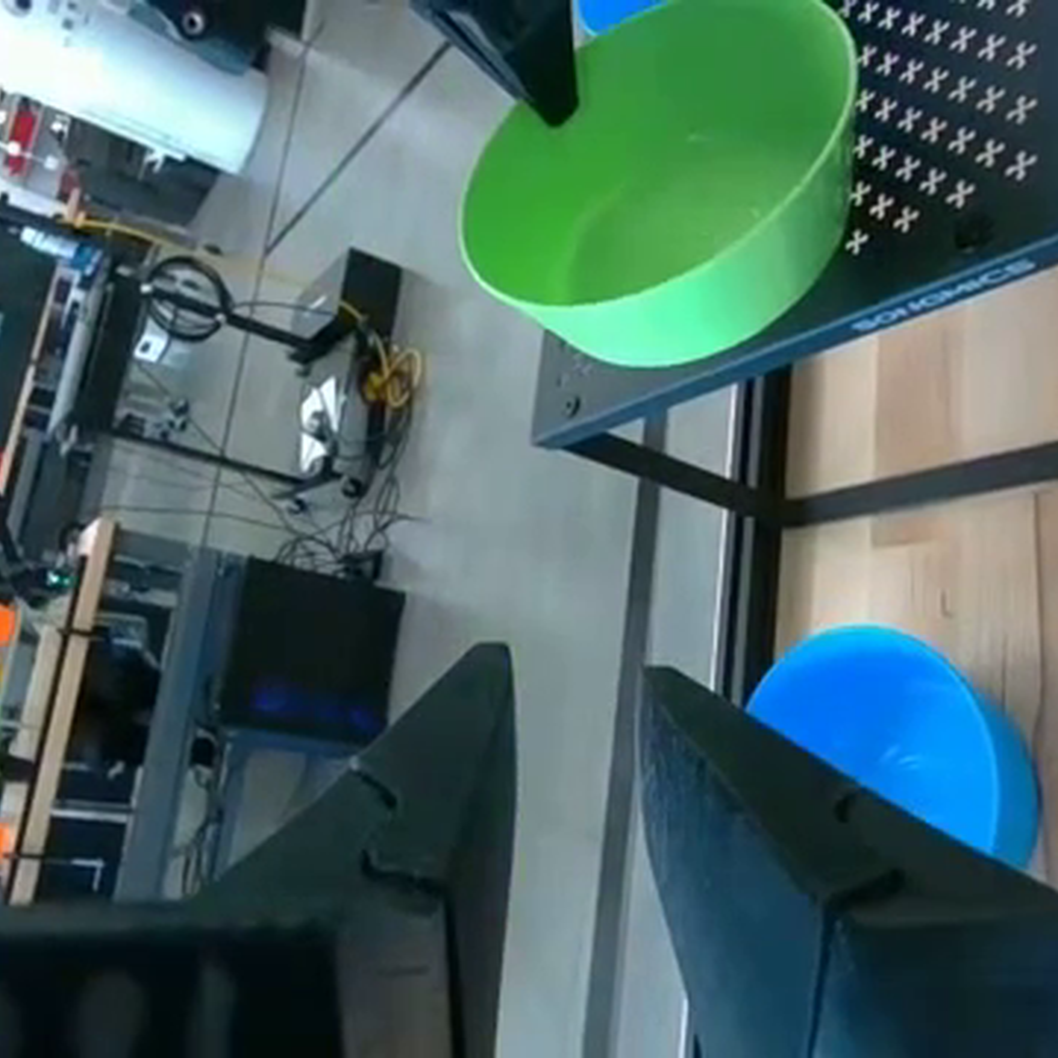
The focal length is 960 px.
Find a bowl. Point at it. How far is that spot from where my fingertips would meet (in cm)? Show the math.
Where the fingertips would meet: pixel (575, 705), depth ≈ 11.0 cm
Bowl: pixel (668, 171), depth ≈ 31.7 cm
Ahead = object depth - fingertip depth = 31.7 - 11.0 = 20.7 cm
Right of the fingertips ≈ 5.0 cm
Down from the fingertips ≈ -14.2 cm
Straight-line distance = √(ahead² + right² + down²) = √(20.7² + 5.0² + (-14.2)²) = 25.6 cm
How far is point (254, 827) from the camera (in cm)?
317.7
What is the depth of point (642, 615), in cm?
186.3
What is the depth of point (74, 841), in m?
2.822
